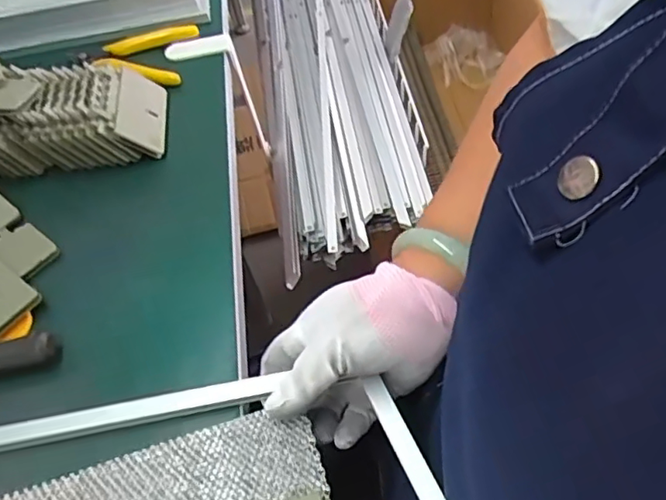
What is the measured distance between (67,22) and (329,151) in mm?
279

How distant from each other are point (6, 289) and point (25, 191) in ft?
0.33

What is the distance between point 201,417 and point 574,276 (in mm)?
252

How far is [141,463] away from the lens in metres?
0.33

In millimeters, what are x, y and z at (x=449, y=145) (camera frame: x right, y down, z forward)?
(182, -158, 900)

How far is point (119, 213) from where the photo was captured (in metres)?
0.47

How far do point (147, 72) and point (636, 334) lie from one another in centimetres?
49.0

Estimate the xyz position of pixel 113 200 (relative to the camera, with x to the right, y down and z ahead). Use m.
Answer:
(-0.171, -0.037, 0.475)

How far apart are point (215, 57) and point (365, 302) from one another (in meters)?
0.35

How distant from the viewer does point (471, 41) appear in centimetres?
111.5

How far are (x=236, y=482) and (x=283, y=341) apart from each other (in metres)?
0.09

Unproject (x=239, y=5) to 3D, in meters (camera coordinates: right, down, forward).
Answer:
(-0.281, -0.749, 1.908)

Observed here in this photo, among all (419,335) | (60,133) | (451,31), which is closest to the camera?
(419,335)

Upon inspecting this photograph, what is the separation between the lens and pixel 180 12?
1.964 feet

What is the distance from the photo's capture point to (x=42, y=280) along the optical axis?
432 millimetres

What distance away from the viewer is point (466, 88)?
103.8 cm

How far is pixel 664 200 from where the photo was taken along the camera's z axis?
168 millimetres

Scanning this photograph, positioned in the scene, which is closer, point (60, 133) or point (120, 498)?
point (120, 498)

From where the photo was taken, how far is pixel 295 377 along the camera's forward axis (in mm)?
326

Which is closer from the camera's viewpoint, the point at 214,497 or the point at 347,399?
the point at 214,497

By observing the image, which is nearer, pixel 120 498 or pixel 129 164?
pixel 120 498

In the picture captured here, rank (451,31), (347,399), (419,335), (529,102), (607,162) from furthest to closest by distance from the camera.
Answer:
1. (451,31)
2. (347,399)
3. (419,335)
4. (529,102)
5. (607,162)

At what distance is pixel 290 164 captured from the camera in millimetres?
678
